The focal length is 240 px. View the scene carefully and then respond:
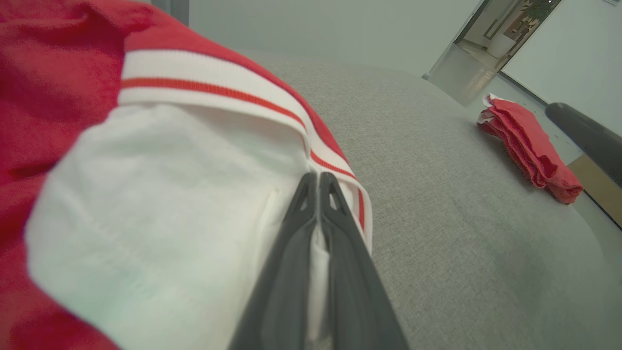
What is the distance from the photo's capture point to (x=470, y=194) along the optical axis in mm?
252

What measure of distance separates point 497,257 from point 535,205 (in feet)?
0.587

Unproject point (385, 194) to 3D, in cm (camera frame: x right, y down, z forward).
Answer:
(6.1, 2.3, 19.5)

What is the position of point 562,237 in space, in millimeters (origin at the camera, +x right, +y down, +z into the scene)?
(329, 93, 292)

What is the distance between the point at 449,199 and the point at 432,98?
0.942 ft

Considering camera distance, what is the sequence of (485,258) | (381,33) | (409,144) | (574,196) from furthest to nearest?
(381,33) → (574,196) → (409,144) → (485,258)

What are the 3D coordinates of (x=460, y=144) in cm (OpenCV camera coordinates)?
(21.4, -3.2, 33.7)

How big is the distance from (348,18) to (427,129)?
519mm

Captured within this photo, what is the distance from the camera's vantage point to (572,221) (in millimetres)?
335

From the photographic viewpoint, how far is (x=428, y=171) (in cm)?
24.6

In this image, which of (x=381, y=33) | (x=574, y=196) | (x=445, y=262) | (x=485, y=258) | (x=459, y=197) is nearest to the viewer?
(x=445, y=262)

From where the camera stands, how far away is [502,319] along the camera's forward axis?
0.166 m

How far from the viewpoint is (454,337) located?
0.462 ft

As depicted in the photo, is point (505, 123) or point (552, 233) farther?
point (505, 123)

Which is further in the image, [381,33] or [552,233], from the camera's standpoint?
[381,33]

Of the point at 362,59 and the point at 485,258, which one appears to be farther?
the point at 362,59

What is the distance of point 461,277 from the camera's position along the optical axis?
0.567 feet

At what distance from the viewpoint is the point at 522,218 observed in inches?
10.72

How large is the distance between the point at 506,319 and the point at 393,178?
134 millimetres

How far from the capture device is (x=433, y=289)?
15.5cm

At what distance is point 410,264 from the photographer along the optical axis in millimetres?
160

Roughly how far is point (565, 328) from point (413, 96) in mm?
341

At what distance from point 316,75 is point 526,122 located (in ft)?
1.054
